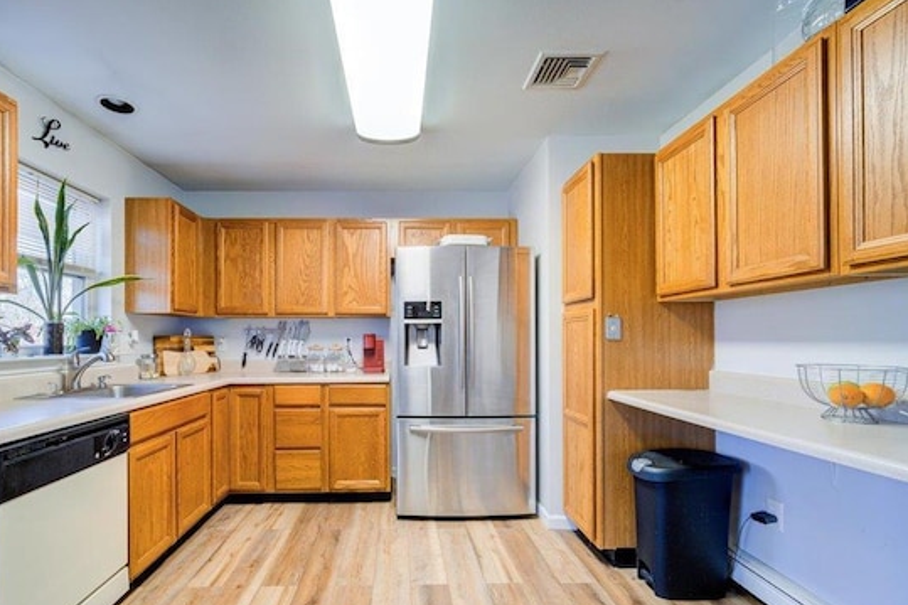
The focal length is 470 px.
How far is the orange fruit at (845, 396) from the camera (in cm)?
153.0
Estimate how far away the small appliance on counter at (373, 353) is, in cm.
393.3
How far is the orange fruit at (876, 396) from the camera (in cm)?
149.2
